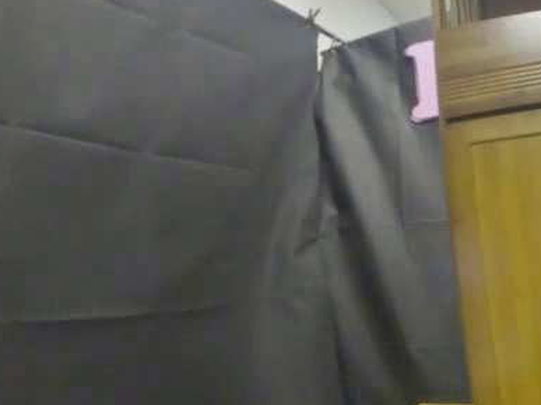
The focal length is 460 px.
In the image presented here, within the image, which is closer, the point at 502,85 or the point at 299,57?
the point at 502,85

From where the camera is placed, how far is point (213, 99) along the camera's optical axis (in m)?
1.39

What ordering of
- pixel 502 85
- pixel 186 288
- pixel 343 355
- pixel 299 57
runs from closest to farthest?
pixel 502 85
pixel 186 288
pixel 343 355
pixel 299 57

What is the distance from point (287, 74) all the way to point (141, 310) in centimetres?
111.8

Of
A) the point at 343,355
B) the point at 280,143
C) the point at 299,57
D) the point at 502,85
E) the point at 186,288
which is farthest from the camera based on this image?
the point at 299,57

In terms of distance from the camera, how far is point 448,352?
126.3 cm

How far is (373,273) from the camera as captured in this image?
1.47 m

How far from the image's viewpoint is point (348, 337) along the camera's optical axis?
1.41m

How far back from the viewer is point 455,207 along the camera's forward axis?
0.56 m

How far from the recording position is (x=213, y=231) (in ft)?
4.20

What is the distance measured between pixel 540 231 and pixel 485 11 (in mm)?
820

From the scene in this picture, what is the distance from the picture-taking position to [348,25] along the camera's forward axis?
2.92 m

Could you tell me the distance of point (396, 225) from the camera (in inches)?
57.98

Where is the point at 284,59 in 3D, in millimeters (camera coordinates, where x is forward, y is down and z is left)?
(1703, -624, -16)

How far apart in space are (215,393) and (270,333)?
280mm

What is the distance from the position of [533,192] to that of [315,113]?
1.35 m

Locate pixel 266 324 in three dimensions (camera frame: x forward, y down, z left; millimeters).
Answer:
(1296, 398, 34)

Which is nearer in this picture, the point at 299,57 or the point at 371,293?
the point at 371,293

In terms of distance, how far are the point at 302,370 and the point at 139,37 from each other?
120.6 centimetres

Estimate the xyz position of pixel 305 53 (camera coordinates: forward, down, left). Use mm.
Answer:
(1822, -702, -104)

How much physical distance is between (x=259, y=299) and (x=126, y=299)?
428mm

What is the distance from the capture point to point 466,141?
56.0 cm
